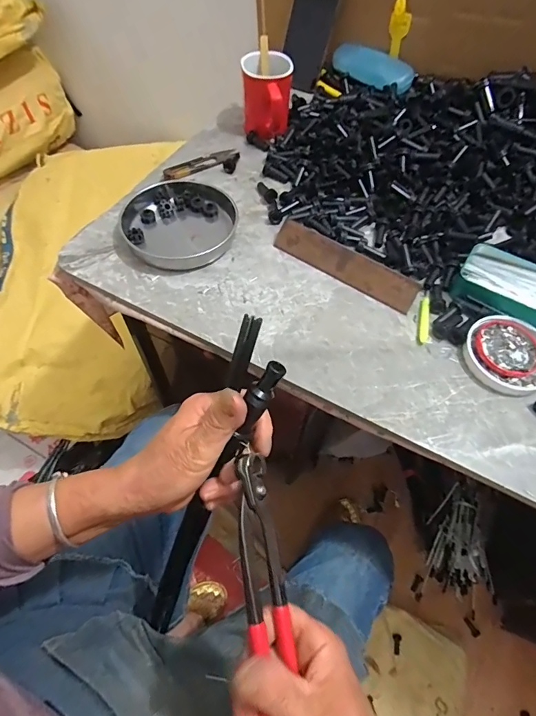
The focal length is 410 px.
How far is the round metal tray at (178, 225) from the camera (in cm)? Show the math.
Edge pixels: (118, 225), (236, 225)
Actual size ≈ 14.7 cm
Size in the image = 236 - 118 = 118 px
Depth = focal length · actual size / size in the image = 410 · 14.7 / 118 = 51.1 cm
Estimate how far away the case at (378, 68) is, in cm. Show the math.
Edge pixels: (332, 54), (412, 82)
Actual size ≈ 14.0 cm
Size in the image = √((412 - 332)² + (82 - 54)²) = 85 px
Depth = focal length · actual size / size in the image = 410 · 14.0 / 85 = 67.5 cm
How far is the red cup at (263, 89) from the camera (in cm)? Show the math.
Edge pixels: (269, 50), (273, 138)
Actual size ≈ 12.9 cm
Size in the image = √((273 - 269)² + (138 - 50)²) = 88 px
Depth = focal length · actual size / size in the image = 410 · 12.9 / 88 = 60.1 cm
